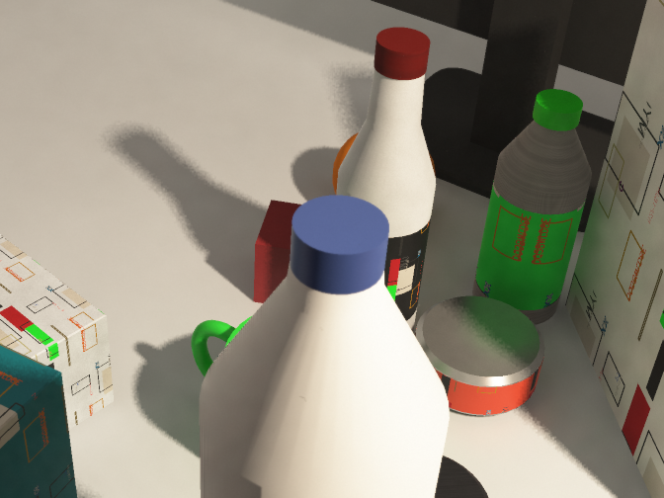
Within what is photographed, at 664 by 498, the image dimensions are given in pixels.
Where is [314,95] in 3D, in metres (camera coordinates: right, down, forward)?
(-0.016, -0.141, 0.996)

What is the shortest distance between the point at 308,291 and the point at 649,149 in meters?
0.370

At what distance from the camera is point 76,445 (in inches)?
25.82

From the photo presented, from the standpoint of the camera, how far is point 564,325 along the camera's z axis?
0.770 metres

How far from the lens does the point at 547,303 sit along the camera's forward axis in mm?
759

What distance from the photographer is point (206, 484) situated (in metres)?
0.382

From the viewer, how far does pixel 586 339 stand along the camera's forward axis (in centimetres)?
74.7

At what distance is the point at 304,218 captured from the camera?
0.332 metres

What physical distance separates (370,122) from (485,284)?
0.190 meters

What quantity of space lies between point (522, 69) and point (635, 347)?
29.0 cm

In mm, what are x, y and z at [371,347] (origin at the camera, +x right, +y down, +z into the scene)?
(12, 31, 340)

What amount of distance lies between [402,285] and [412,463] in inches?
12.82

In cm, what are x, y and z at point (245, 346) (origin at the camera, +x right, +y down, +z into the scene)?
(-2.9, 3.2, 35.8)

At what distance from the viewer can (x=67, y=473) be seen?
0.562 meters

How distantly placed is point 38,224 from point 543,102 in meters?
0.389

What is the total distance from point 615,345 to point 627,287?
45mm

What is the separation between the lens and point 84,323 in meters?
0.631

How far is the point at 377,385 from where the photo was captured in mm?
344
